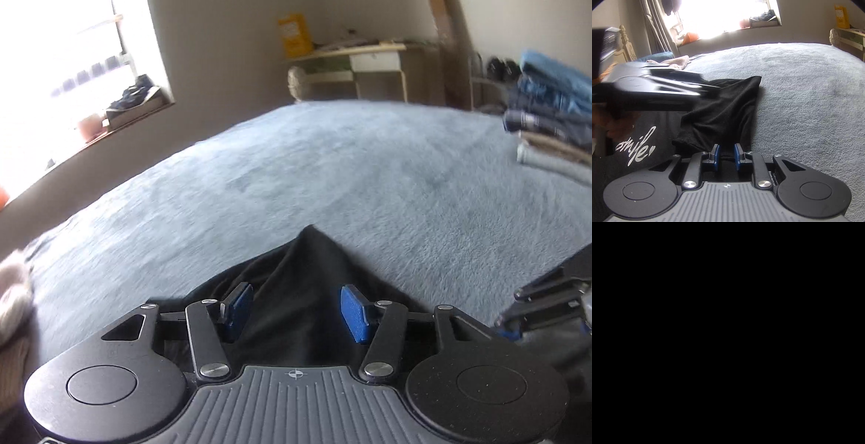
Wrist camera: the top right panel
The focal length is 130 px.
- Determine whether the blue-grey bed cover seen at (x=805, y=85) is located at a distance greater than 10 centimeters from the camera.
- Yes
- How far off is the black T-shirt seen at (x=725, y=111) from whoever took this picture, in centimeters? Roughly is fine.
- 18 centimeters
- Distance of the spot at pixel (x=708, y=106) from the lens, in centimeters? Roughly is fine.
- 20 centimeters
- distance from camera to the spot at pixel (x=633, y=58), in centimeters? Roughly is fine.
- 109 centimeters
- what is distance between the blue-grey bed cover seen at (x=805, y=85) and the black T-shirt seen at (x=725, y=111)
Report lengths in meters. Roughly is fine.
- 0.17 meters
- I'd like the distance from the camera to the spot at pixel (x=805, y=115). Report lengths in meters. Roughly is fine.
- 0.16 meters
